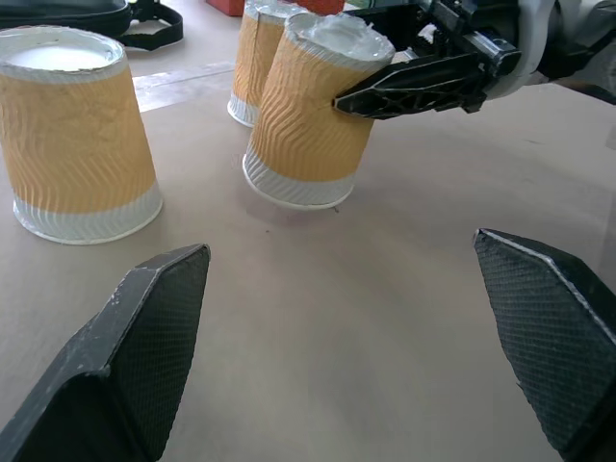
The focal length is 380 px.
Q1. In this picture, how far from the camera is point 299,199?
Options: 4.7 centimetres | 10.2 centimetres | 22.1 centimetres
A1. 22.1 centimetres

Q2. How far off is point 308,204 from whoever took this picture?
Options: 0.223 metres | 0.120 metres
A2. 0.223 metres

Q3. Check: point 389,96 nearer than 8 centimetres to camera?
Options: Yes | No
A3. No

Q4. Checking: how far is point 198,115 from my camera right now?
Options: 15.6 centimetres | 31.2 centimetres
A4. 31.2 centimetres

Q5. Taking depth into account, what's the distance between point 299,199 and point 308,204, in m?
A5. 0.006 metres

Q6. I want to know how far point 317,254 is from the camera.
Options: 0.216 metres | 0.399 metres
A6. 0.216 metres

